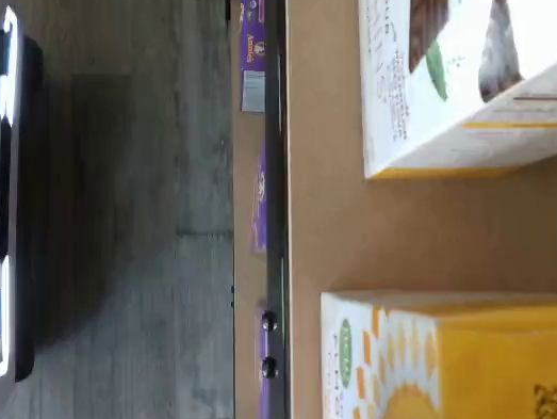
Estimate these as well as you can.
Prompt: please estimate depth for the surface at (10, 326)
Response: 26.2 inches or so.

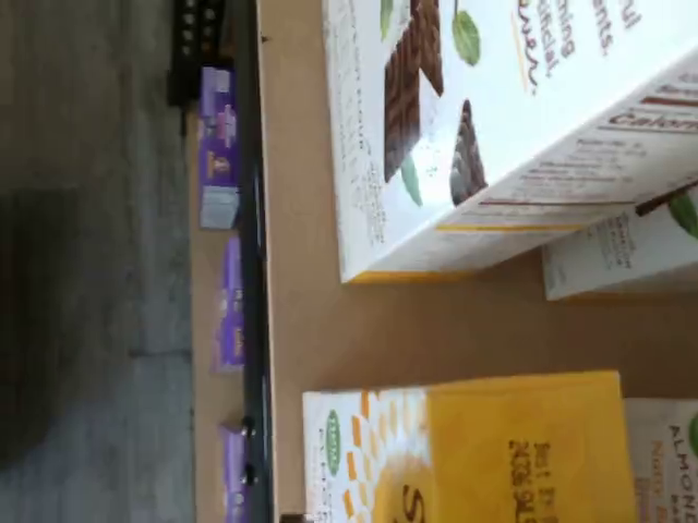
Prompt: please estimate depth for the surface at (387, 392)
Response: 5.9 inches or so.

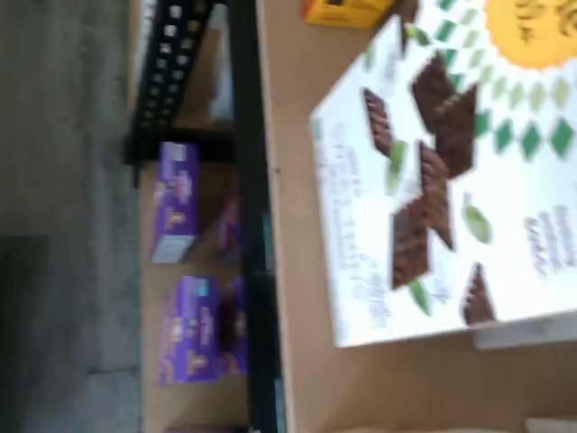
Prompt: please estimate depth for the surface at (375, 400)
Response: 11.8 inches or so.

